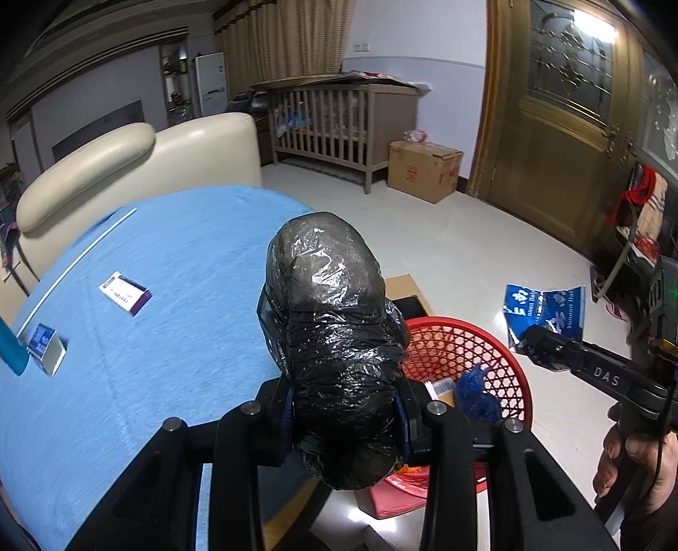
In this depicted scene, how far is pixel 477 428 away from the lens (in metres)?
0.065

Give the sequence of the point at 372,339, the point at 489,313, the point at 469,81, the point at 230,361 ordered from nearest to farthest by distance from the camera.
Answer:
the point at 372,339 < the point at 230,361 < the point at 489,313 < the point at 469,81

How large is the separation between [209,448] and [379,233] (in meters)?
1.512

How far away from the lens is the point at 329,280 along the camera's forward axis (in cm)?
10.1

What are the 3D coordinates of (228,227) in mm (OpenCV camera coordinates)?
(-199, -87, 443)

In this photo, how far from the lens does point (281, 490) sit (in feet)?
0.510

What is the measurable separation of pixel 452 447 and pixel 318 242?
88 millimetres

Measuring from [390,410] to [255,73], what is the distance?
409.6 cm

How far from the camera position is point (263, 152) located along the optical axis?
2435 millimetres

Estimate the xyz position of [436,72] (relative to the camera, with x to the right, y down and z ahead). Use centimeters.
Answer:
(76.7, -162.6, 153.2)

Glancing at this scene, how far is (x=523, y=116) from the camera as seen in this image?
4.265ft

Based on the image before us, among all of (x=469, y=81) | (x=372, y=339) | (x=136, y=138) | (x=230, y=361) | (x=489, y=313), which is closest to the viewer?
(x=372, y=339)

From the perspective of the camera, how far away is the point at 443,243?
1.445 metres

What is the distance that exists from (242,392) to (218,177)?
0.768 metres

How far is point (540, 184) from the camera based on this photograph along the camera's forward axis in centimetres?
147.0

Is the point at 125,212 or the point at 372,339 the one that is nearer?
the point at 372,339

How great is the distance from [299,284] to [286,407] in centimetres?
4.6

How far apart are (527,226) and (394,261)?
1.255 metres

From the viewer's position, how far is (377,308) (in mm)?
102

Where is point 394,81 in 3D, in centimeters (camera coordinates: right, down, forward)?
(40.2, -143.0, 152.6)

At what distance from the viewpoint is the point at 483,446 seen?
5.8cm

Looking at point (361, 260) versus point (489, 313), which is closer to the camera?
point (361, 260)

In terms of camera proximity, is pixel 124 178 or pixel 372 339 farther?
pixel 124 178
